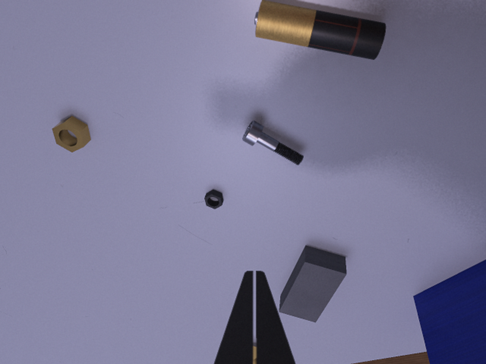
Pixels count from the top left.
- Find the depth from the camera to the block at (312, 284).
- 233 millimeters
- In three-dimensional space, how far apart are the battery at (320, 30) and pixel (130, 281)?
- 223 millimeters
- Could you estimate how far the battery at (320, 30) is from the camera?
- 148 millimeters
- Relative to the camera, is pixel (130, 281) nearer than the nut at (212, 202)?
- no
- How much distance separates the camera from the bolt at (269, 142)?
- 187 millimeters
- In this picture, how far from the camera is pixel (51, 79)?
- 195 millimeters
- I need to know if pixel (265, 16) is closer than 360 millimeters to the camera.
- yes
